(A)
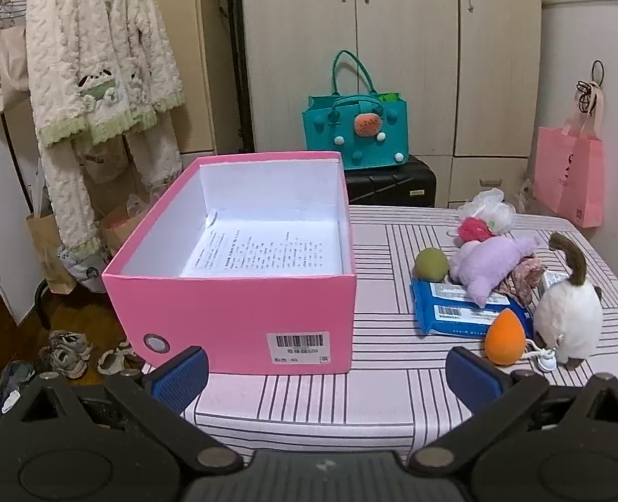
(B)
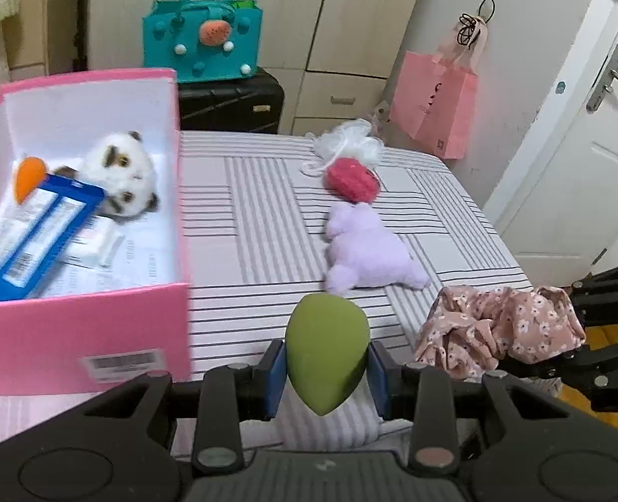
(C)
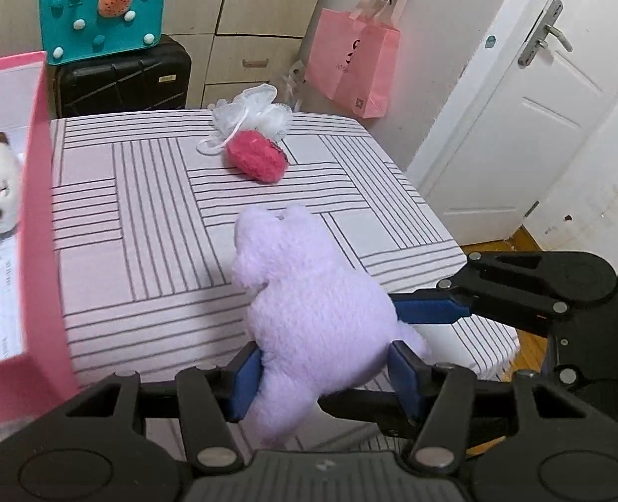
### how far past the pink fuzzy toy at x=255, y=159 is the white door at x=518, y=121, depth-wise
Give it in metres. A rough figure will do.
0.61m

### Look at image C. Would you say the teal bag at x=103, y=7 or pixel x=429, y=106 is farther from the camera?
Pixel x=429, y=106

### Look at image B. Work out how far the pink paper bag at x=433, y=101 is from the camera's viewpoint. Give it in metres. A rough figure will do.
0.99m

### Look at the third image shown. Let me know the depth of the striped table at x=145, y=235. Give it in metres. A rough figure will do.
0.28m

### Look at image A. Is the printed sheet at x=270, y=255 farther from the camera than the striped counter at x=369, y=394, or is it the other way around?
The printed sheet

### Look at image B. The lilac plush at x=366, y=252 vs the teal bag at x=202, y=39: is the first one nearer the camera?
Yes

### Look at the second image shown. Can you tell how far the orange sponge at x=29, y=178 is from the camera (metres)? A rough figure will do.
0.29m

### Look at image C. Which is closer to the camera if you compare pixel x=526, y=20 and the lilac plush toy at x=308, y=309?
The lilac plush toy at x=308, y=309

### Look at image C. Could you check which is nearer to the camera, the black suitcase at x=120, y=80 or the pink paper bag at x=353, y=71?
The black suitcase

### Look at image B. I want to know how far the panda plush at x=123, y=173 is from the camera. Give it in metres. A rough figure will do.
0.28m

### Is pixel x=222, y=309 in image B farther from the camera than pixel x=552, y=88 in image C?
No

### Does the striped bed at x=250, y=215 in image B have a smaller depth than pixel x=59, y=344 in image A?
Yes

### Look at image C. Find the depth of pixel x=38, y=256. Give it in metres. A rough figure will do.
0.16m

